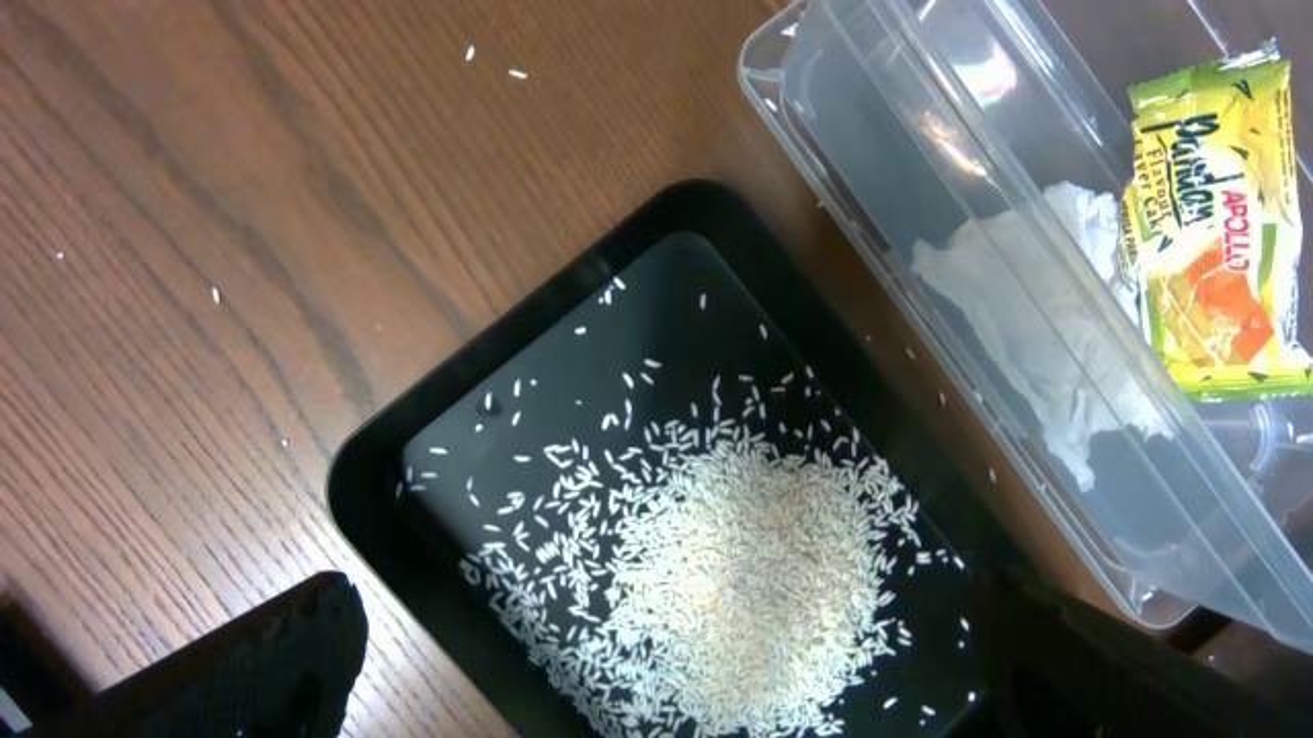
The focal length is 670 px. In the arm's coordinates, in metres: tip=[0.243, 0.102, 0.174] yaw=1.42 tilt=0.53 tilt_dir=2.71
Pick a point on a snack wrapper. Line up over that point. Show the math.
Snack wrapper: at (1211, 201)
Spot straight below the gripper: (588, 474)
Gap right in the picture ≈ 0.233 m
Gap up in the picture ≈ 0.108 m
Picture right, in the arm's axes = (cos(yaw), sin(yaw)) = (cos(1.42), sin(1.42)) = (0.150, 0.989)
Picture up, in the arm's axes = (-sin(yaw), cos(yaw)) = (-0.989, 0.150)
Move = gap right × picture right + gap up × picture up = 0.233 × (0.150, 0.989) + 0.108 × (-0.989, 0.150) = (-0.072, 0.247) m
Target = tip + move = (0.243, 0.102) + (-0.072, 0.247) = (0.171, 0.349) m
Length of the move = √((-0.072)² + 0.247²) = 0.257 m
Lined up before moving (within 0.02 m)? 0.257 ≥ 0.02, so no
